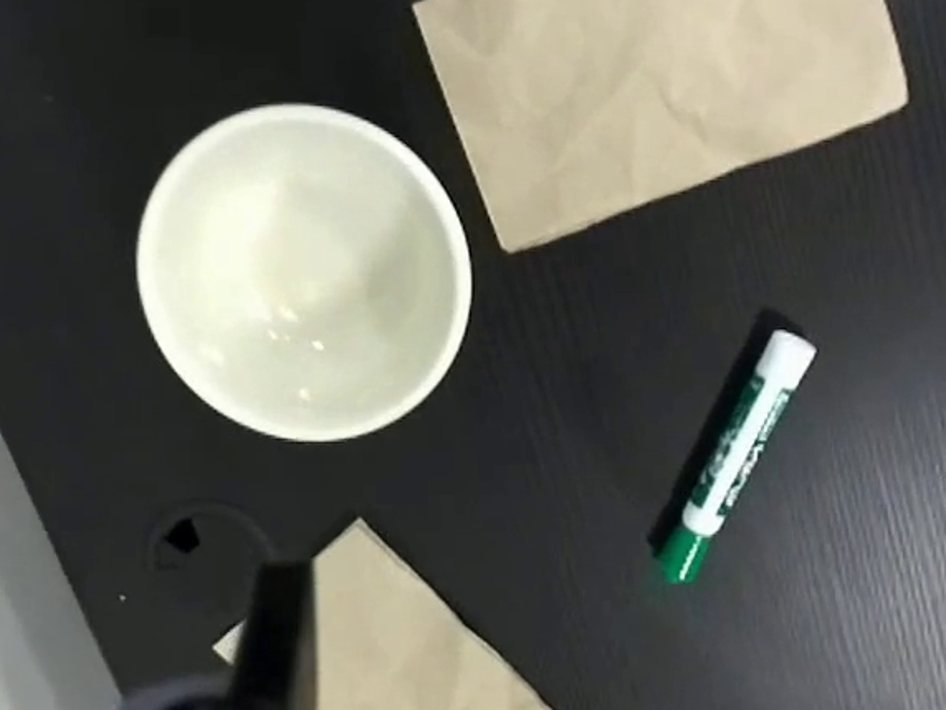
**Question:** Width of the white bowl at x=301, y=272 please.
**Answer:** Close to 13 centimeters.

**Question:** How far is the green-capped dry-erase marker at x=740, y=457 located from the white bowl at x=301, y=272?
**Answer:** Roughly 20 centimeters in a straight line.

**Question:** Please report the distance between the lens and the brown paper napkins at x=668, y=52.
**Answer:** Roughly 47 centimeters.

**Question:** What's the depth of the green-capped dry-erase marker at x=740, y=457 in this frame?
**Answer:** 51 centimeters or so.

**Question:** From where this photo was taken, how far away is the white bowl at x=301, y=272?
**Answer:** Looks like 51 centimeters.

